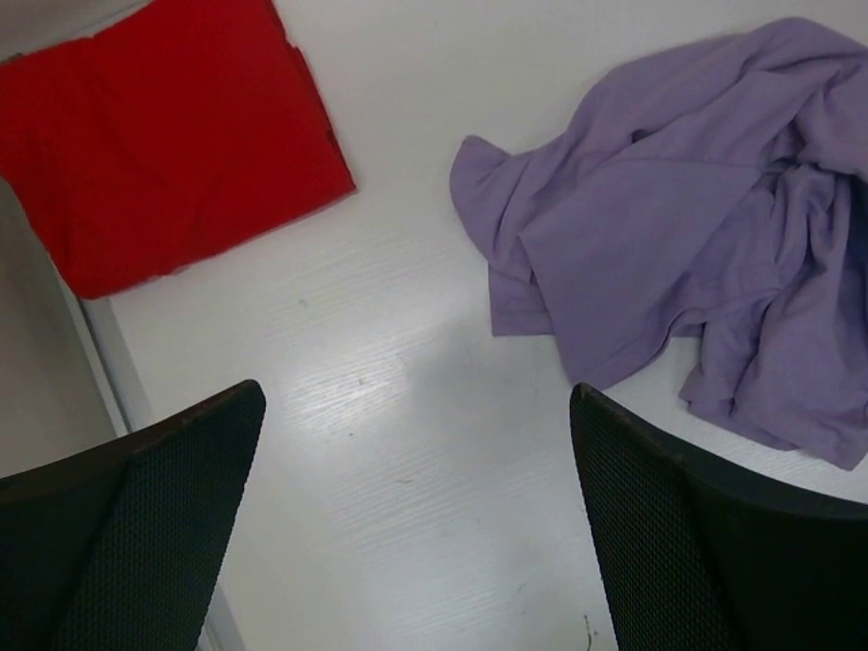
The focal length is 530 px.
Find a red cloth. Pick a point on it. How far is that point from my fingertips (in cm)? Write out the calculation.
Where the fingertips would meet: pixel (412, 390), depth ≈ 14.9 cm
Red cloth: pixel (167, 136), depth ≈ 41.7 cm
Ahead = object depth − fingertip depth = 41.7 − 14.9 = 26.8 cm
Right of the fingertips ≈ -20.4 cm
Down from the fingertips ≈ -17.0 cm
Distance = √(ahead² + right² + down²) = √(26.8² + (-20.4)² + (-17.0)²) = 37.7 cm
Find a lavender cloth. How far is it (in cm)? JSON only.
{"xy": [695, 206], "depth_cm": 40.1}
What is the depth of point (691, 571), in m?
0.077
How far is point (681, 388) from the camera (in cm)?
43.0
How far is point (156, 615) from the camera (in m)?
0.093
